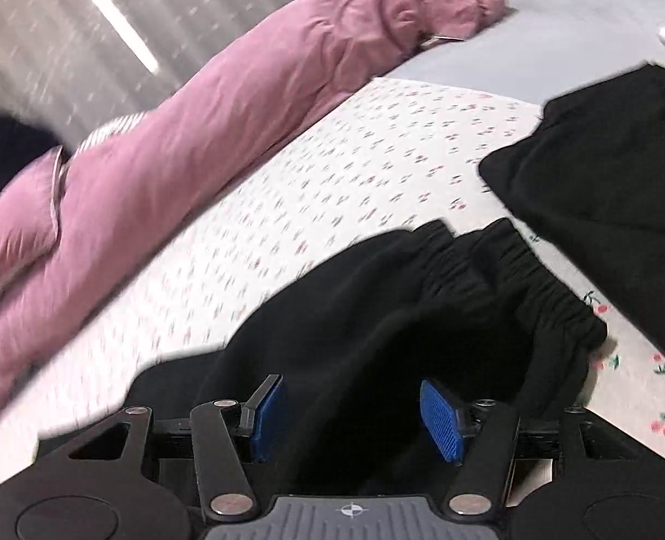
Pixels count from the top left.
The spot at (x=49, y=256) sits 67.6 cm from the camera.
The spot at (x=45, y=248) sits 67.0 cm from the camera.
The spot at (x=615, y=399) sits 14.0 cm from the camera.
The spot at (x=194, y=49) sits 202.6 cm from the camera.
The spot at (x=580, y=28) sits 44.2 cm from the camera.
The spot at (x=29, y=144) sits 179.3 cm from the camera.
